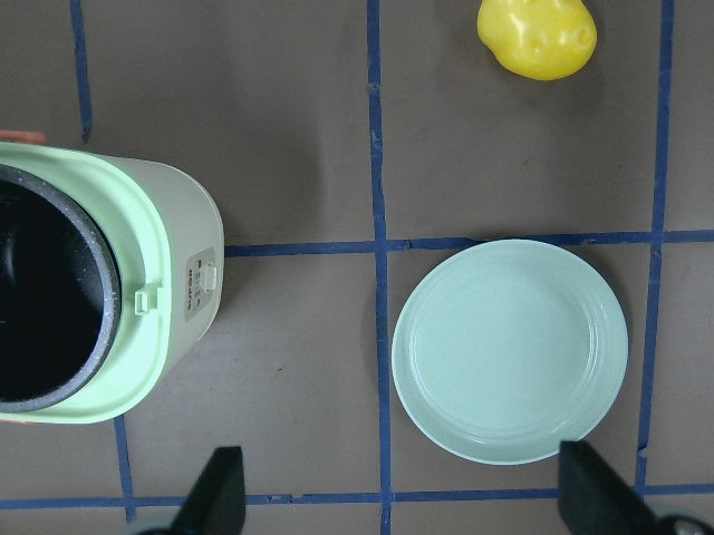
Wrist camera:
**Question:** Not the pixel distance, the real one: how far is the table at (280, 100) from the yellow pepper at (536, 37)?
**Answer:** 205 millimetres.

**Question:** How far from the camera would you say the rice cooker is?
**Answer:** 271 millimetres.

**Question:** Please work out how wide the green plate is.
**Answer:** 203 millimetres.

